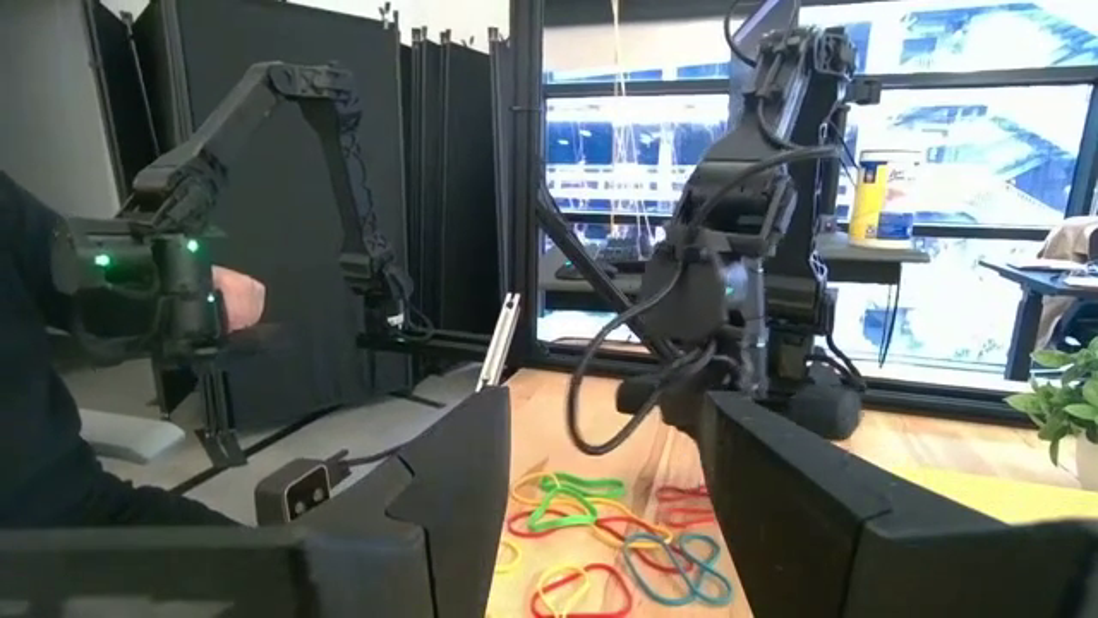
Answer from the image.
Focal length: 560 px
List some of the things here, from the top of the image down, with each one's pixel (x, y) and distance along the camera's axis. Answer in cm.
- yellow wipes canister: [884, 213], 102.4 cm
- black folding screen: [278, 218], 197.9 cm
- black folding screen: [455, 229], 261.7 cm
- black desk: [846, 263], 102.5 cm
- black desk: [1037, 285], 203.1 cm
- green rubber band: [606, 488], 48.7 cm
- red rubber band: [664, 493], 48.3 cm
- red rubber band: [681, 517], 44.6 cm
- blue rubber band: [705, 567], 38.8 cm

